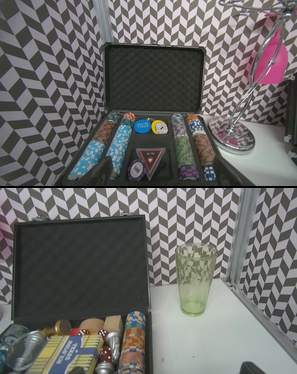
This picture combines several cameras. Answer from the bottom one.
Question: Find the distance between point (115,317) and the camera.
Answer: 30.6 cm.

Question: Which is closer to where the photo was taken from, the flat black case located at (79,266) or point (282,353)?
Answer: Point (282,353).

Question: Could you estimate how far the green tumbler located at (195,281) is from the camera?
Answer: 31.6 cm.

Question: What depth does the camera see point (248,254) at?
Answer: 46.3 cm.

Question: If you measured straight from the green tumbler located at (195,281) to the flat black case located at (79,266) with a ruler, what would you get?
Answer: 25.1 cm.

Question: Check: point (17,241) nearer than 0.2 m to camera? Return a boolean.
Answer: False

